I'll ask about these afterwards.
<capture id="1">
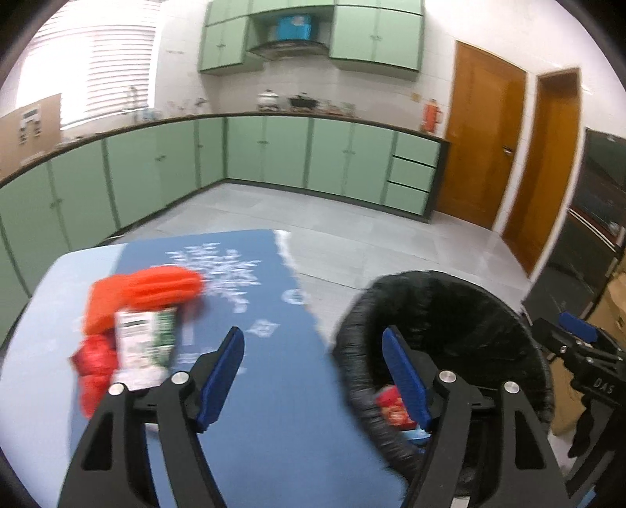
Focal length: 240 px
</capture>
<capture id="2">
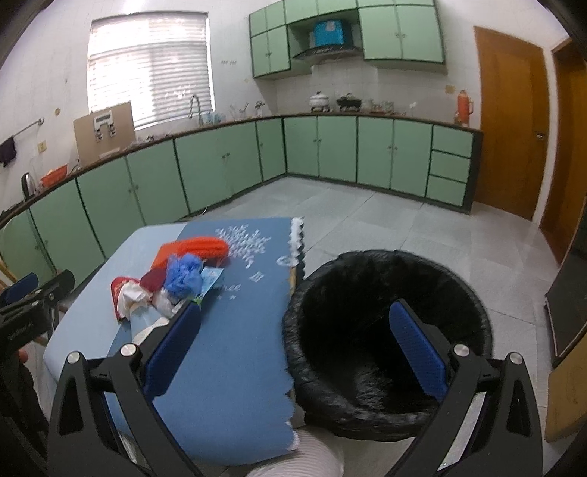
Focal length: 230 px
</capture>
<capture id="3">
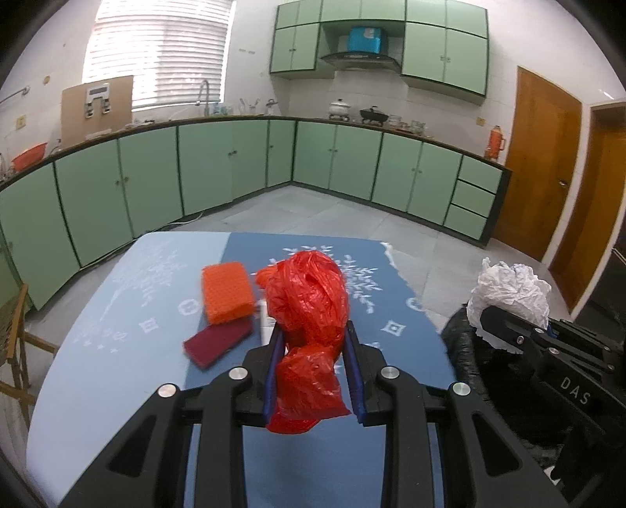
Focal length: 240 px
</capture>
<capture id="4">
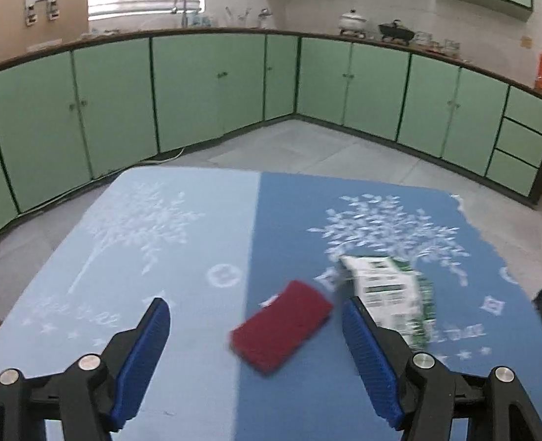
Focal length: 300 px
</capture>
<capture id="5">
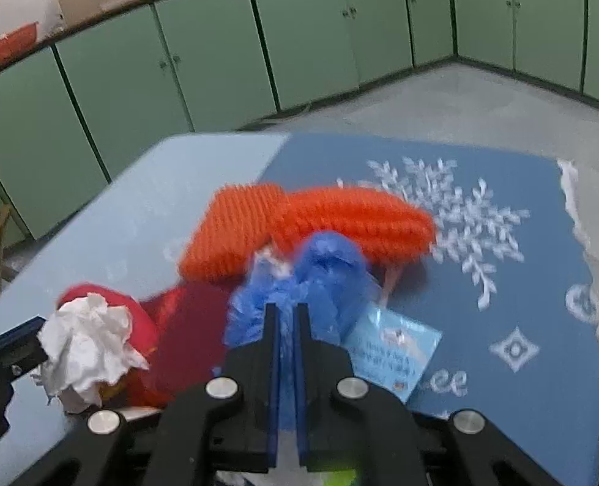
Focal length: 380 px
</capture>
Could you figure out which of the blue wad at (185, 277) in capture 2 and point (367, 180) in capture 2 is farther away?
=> point (367, 180) in capture 2
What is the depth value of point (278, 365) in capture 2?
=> 26.5 cm
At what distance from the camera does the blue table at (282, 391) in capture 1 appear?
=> 20.8 cm
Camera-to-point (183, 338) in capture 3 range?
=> 25.6 cm
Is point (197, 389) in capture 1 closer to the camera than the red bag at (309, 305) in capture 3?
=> yes
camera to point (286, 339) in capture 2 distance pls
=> 28.6 cm
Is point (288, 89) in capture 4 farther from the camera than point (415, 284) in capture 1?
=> yes
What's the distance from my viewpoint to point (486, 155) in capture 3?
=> 142.2 cm
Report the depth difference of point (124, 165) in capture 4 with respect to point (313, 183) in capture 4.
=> 101.2 cm
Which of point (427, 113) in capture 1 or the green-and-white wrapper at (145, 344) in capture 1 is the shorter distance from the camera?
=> the green-and-white wrapper at (145, 344) in capture 1
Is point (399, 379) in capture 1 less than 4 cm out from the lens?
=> no
